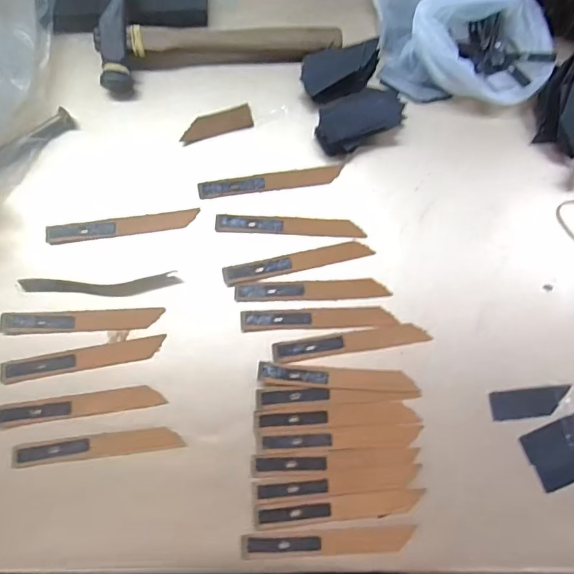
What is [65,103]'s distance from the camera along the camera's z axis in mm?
424

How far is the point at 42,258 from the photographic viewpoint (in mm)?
399

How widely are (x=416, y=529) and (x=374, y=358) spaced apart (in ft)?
0.416

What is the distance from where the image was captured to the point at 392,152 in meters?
0.422

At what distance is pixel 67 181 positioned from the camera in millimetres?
412

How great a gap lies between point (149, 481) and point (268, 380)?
118mm

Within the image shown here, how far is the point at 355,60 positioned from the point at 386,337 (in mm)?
245

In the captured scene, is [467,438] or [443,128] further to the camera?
[443,128]

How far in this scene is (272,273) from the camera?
1.296 ft

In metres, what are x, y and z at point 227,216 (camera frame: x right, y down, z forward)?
(-0.051, -0.060, 0.406)

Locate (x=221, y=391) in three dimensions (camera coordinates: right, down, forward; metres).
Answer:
(-0.051, 0.082, 0.378)

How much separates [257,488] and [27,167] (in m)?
0.326

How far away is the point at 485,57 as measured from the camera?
43.2cm

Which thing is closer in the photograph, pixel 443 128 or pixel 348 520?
pixel 348 520

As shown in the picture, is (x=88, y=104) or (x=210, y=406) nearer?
(x=210, y=406)

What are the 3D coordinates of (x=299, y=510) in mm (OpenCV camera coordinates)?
(9, 166, 360)

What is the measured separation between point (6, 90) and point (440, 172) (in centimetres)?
36.9

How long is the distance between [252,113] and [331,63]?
0.276ft

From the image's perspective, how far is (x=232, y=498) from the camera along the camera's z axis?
36.2 centimetres

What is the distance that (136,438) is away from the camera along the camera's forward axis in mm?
373

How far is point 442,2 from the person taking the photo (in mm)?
406
